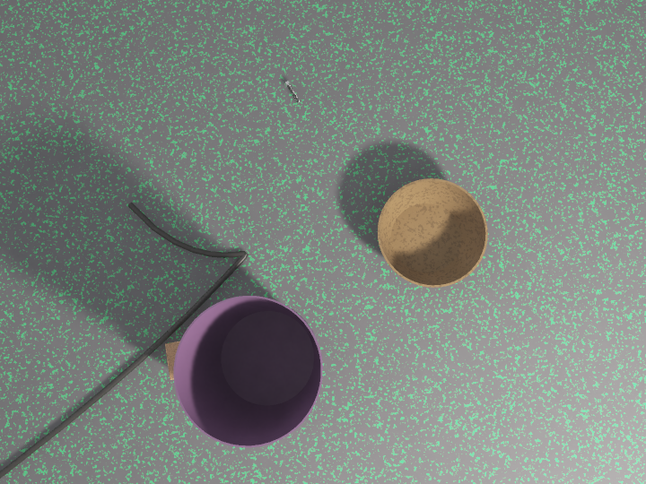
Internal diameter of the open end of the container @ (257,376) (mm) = 116
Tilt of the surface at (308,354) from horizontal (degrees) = 1
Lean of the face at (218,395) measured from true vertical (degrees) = 4
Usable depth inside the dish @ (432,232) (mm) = 41
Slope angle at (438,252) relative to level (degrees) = 0
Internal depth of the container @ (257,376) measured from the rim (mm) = 166
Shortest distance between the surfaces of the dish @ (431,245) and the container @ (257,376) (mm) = 103
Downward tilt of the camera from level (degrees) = 82
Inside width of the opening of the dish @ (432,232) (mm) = 109
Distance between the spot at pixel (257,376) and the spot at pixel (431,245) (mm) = 236
